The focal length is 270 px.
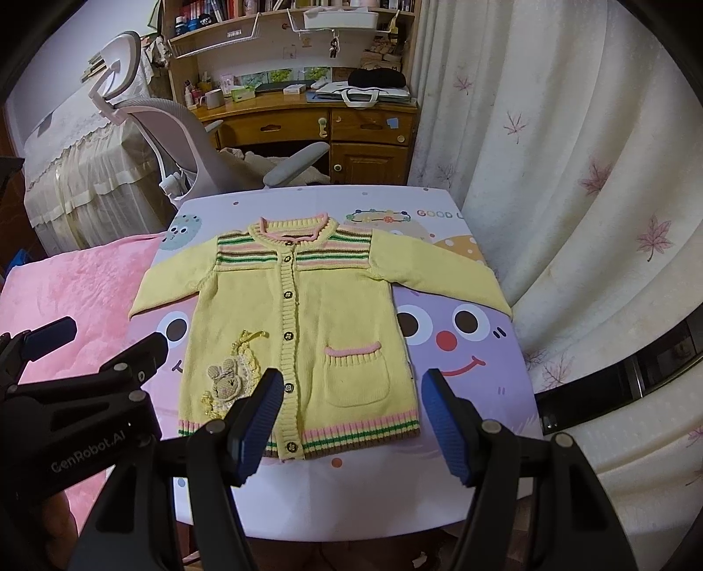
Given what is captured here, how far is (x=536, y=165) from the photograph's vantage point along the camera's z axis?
0.36m

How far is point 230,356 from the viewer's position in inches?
13.41

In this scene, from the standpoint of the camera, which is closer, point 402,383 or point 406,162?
point 402,383

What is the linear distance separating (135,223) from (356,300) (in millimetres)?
1474

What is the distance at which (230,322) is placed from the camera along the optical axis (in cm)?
37.4

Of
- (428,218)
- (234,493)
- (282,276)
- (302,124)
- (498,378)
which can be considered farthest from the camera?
(302,124)

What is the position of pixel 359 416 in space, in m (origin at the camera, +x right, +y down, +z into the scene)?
(0.008, 0.139, 0.309)

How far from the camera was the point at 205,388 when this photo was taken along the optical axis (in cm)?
31.2

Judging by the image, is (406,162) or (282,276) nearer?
(282,276)

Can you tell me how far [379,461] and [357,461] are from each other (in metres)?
0.03

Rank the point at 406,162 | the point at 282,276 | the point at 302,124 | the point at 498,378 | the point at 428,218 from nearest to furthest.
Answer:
1. the point at 498,378
2. the point at 282,276
3. the point at 428,218
4. the point at 302,124
5. the point at 406,162

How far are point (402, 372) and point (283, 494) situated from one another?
0.22 m

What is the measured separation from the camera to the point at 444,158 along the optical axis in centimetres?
82.7

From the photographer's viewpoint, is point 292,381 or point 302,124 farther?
point 302,124

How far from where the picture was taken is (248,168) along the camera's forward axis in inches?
28.77

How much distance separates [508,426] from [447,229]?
0.39m

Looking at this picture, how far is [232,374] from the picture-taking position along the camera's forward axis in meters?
0.32

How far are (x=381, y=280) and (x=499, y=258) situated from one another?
33.8cm

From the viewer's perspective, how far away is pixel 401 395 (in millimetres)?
322

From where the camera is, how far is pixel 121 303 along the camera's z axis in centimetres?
51.9

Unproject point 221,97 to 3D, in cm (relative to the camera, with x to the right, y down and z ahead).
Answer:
(-61.8, -96.6, 87.4)

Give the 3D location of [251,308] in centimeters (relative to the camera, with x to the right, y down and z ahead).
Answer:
(-15.3, 0.9, 38.8)

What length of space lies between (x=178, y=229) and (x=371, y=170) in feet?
2.90
